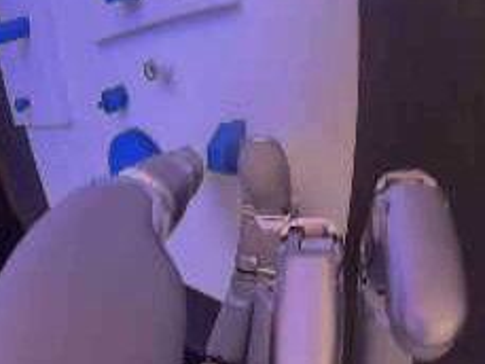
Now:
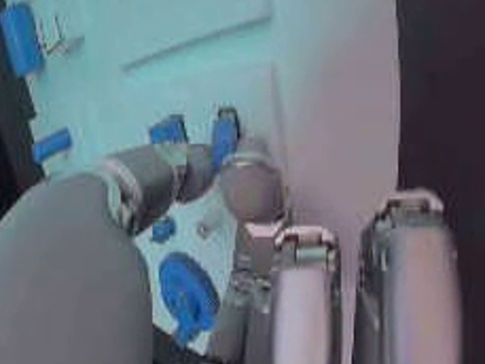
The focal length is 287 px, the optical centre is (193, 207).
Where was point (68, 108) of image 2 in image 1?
out of view
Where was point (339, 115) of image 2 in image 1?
out of view
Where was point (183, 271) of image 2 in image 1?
[131, 144]
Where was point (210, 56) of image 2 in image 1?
out of view
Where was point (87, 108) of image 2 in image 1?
out of view
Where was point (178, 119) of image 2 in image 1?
out of view
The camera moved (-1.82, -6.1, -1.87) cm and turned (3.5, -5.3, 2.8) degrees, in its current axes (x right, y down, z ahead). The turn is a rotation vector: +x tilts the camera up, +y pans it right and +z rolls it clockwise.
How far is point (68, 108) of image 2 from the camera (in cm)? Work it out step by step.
In image 1: out of view, so can't triangulate
Depth ~ 26.2 cm
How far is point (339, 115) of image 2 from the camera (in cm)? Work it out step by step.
In image 1: out of view, so can't triangulate
Depth ~ 10.9 cm
